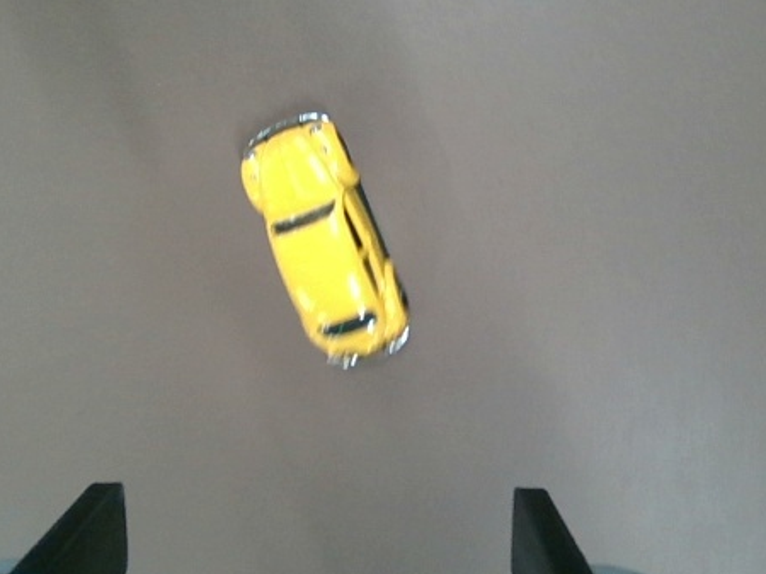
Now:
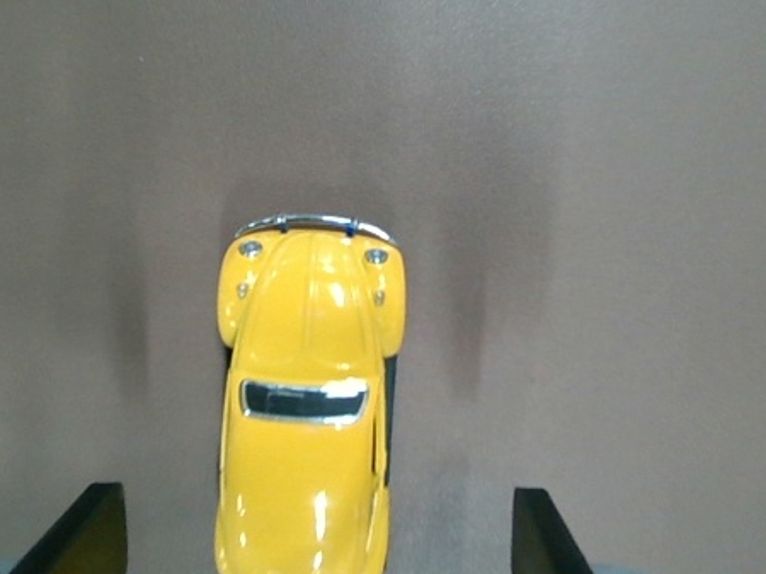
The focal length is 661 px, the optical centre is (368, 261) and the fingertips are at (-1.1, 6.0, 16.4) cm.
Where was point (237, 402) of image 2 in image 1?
[273, 235]
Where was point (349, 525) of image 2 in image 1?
[363, 278]
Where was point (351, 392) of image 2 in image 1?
[327, 203]
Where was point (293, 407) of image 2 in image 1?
[300, 223]
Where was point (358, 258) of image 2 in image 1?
[306, 135]
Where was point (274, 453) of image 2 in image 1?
[301, 250]
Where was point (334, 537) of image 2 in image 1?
[359, 289]
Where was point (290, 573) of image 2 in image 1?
[343, 312]
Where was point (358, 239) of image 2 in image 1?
[304, 126]
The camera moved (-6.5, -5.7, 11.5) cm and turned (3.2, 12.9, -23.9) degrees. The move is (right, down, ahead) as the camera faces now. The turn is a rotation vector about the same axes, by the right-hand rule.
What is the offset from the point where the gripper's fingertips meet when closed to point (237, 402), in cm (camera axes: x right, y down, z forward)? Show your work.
Match in image 1: (273, 235)
Lens distortion: small
Corrected for the turn = (273, 235) rotated by (-3.2, -12.9, 23.9) degrees = (131, 200)
Shift in y = 200 − 402 = -202 px
Pixels from centre = 200 − 261 = -61 px
Depth = (focal length × move down − pixels from centre × move ahead) / shift = (661 × (-5.7) − (-61) × 11.5) / (-202) = (-3767.7 − (-701.5)) / (-202) = -3066.2 / (-202) = 15.2 cm
Right of the camera = (x − centre x) × depth / focal length = (237 − 368) × 15.2 / 661 = -3.0 cm
Down from the camera = (y − centre y) × depth / focal length = (402 − 261) × 15.2 / 661 = 3.2 cm
Offset = (right, down, depth) − fingertips = (-3.0, 3.2, 15.2) − (-1.1, 6.0, 16.4) = (-1.9, -2.8, -1.2) cm
Is that point where the fingertips would close? no
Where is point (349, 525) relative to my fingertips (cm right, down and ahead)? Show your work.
Match in image 1: (363, 278)
Lens distortion: small
Corrected for the turn = (363, 278) rotated by (-3.2, -12.9, 23.9) degrees = (201, 280)
Shift in y = 280 − 525 = -245 px
Pixels from centre = 280 − 261 = 19 px
Depth = (focal length × move down − pixels from centre × move ahead) / shift = (661 × (-5.7) − 19 × 11.5) / (-245) = (-3767.7 − 218.5) / (-245) = -3986.2 / (-245) = 16.3 cm
Right of the camera = (x − centre x) × depth / focal length = (349 − 368) × 16.3 / 661 = -0.5 cm
Down from the camera = (y − centre y) × depth / focal length = (525 − 261) × 16.3 / 661 = 6.5 cm
Offset = (right, down, depth) − fingertips = (-0.5, 6.5, 16.3) − (-1.1, 6.0, 16.4) = (0.6, 0.5, -0.1) cm
Is that point where the fingertips would close? yes
